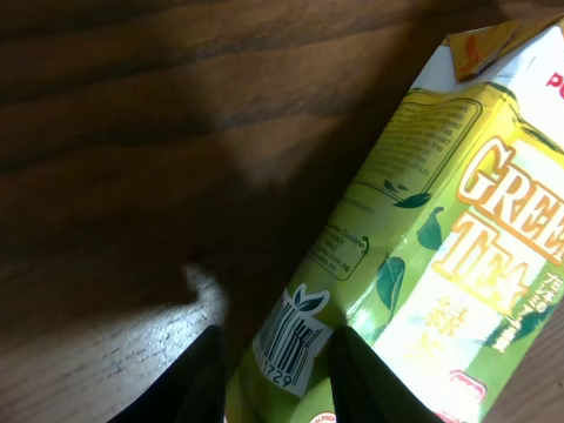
How far is the spot at <530, 158> from me, looking through this camera, in centimetres? No need to be exact. Leave out the unit.
9

Is the camera more than 20 cm away from the spot at <62, 299>?
No.

Tell me how far into the scene the spot at <374, 103> sits, measured from the camera. (in centimetres) No need to be exact. Leave out the unit.
11

Judging from the image, how far is the spot at <69, 228> from the spot at <62, 299>, in centimetres? No need to be exact. Leave out the unit.
2

depth from camera for the spot at <71, 362>
(in centimetres) No need to be exact. Leave out the unit.
10

Has the spot at <106, 289> got more than 4 cm of space between it and the camera?
Yes.

